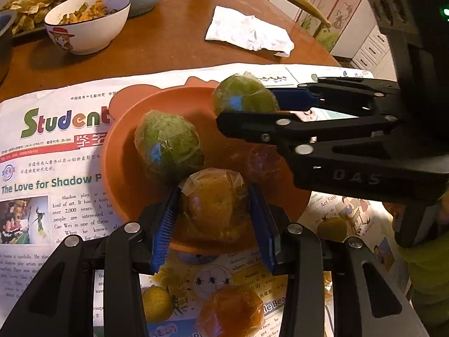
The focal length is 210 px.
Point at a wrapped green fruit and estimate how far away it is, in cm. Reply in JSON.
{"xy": [170, 146], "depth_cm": 11.9}
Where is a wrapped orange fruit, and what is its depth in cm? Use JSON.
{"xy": [229, 315], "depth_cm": 7.7}
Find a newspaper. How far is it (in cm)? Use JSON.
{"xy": [45, 194], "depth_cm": 11.3}
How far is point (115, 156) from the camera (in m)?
0.129
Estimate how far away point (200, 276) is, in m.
0.115
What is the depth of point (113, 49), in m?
0.227
